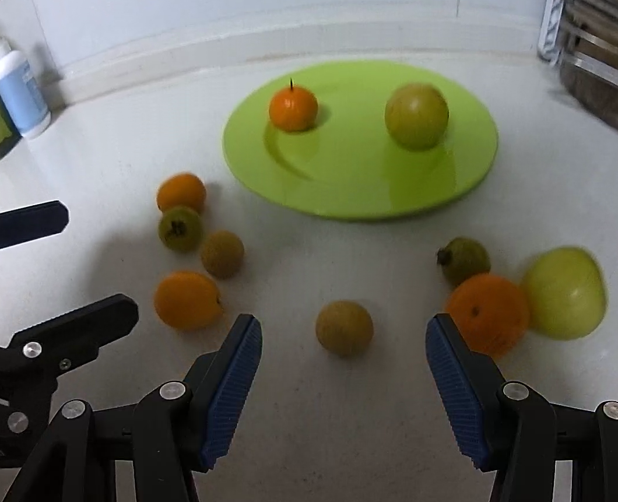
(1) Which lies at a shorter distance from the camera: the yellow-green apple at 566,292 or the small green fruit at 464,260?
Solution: yellow-green apple
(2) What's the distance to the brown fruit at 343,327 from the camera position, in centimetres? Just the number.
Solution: 16.3
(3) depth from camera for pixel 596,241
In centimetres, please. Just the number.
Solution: 19.0
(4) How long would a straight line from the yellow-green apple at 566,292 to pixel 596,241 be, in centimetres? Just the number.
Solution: 10.3
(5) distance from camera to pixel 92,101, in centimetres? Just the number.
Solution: 42.3
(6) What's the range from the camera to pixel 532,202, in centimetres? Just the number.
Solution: 21.8
